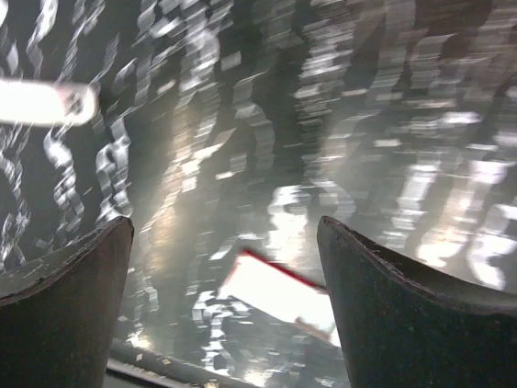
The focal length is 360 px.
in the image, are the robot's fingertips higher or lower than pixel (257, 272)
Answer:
Higher
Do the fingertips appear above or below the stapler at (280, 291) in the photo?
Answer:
Above
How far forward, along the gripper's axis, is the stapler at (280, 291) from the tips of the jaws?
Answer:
1.9in
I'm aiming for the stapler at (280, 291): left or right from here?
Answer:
Right
